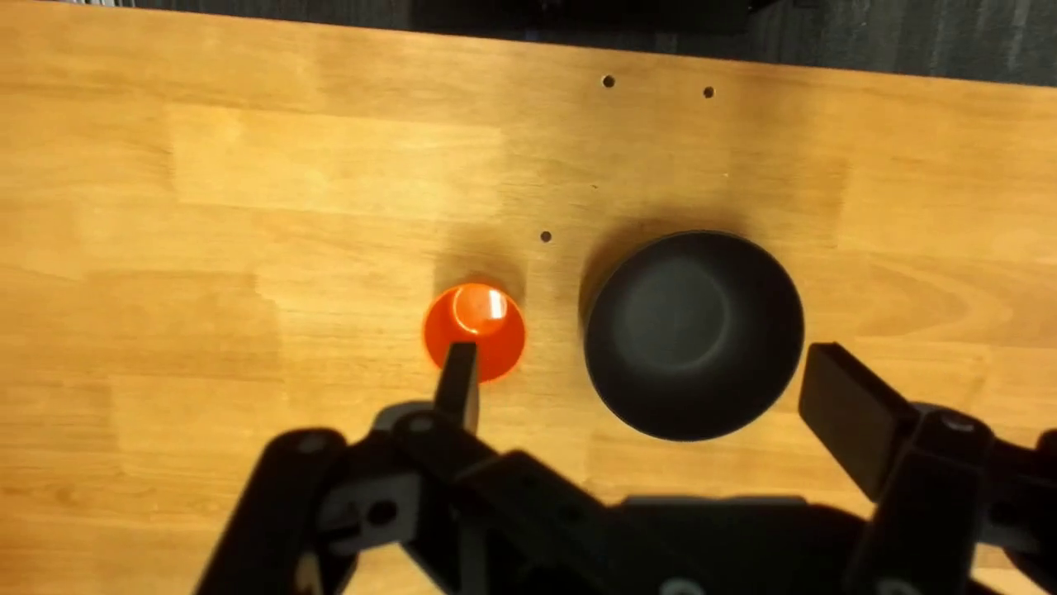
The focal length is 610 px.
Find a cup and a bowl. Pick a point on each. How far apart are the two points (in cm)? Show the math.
Cup: pixel (483, 326), depth ≈ 52.9 cm
Bowl: pixel (693, 335), depth ≈ 52.7 cm
Gap across the image ≈ 18.3 cm
Depth gap = 52.9 - 52.7 = 0.2 cm
Straight-line distance = √(gap across the image² + depth gap²) = √(18.3² + 0.2²) = 18.3 cm
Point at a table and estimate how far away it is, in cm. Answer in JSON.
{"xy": [248, 207], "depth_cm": 50.2}
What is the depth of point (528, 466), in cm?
9.5
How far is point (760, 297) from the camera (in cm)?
49.6
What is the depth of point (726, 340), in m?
0.527
